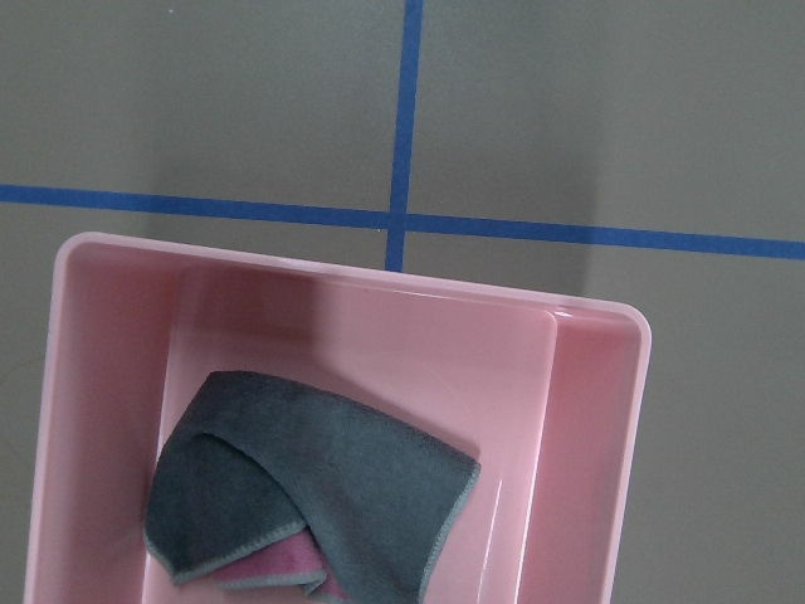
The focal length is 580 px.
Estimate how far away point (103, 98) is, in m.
0.332
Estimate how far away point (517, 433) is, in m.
0.339
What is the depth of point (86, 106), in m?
0.333
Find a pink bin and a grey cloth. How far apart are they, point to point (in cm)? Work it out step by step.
Pink bin: pixel (593, 415), depth ≈ 27.5 cm
Grey cloth: pixel (315, 485), depth ≈ 31.2 cm
Gap across the image ≈ 14.4 cm
Depth gap = 31.2 − 27.5 = 3.7 cm
Distance = √(gap across the image² + depth gap²) = √(14.4² + 3.7²) = 14.9 cm
